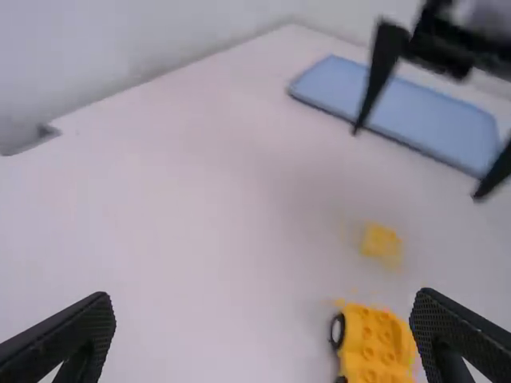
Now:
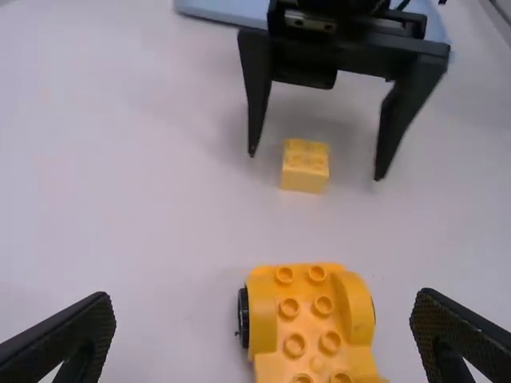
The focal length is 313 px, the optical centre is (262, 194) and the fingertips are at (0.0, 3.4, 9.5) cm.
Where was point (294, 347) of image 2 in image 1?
[367, 354]
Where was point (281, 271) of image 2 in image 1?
[363, 310]
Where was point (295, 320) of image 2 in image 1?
[369, 339]
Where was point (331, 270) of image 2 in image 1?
[392, 318]
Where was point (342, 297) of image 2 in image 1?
[397, 335]
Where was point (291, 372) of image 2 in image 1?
[365, 367]
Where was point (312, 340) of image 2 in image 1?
[378, 353]
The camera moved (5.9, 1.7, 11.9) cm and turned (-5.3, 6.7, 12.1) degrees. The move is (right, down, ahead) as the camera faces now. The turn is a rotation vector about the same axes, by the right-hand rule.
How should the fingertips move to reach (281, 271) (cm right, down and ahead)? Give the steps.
Same point in image 1: (363, 310)
Lens distortion: small
With the camera's turn undone = (363, 310) rotated by (5.3, -6.7, -12.1) degrees = (340, 257)
Shift in x = 340 - 281 = 59 px
Pixels from centre = 340 - 262 = 78 px
Depth = (focal length * move right - pixels from centre * move ahead) / shift = (313 * 5.9 - 78 * 11.9) / 59 = (1846.7 - 928.2) / 59 = 918.5 / 59 = 15.6 cm
Right of the camera = (x - centre x) * depth / focal length = (281 - 262) * 15.6 / 313 = 0.9 cm
Down from the camera = (y - centre y) * depth / focal length = (271 - 194) * 15.6 / 313 = 3.8 cm
From the fingertips = (right, down, depth) - fingertips = (0.9, 3.8, 15.6) - (0.0, 3.4, 9.5) = (0.9, 0.4, 6.1) cm
Between the fingers? no
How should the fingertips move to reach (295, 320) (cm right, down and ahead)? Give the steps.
Same point in image 1: (369, 339)
Lens distortion: small
With the camera's turn undone = (369, 339) rotated by (5.3, -6.7, -12.1) degrees = (350, 281)
Shift in x = 350 - 295 = 55 px
Pixels from centre = 350 - 262 = 88 px
Depth = (focal length * move right - pixels from centre * move ahead) / shift = (313 * 5.9 - 88 * 11.9) / 55 = (1846.7 - 1047.2) / 55 = 799.5 / 55 = 14.5 cm
Right of the camera = (x - centre x) * depth / focal length = (295 - 262) * 14.5 / 313 = 1.5 cm
Down from the camera = (y - centre y) * depth / focal length = (320 - 194) * 14.5 / 313 = 5.8 cm
From the fingertips = (right, down, depth) - fingertips = (1.5, 5.8, 14.5) - (0.0, 3.4, 9.5) = (1.5, 2.4, 5.0) cm
Between the fingers? no
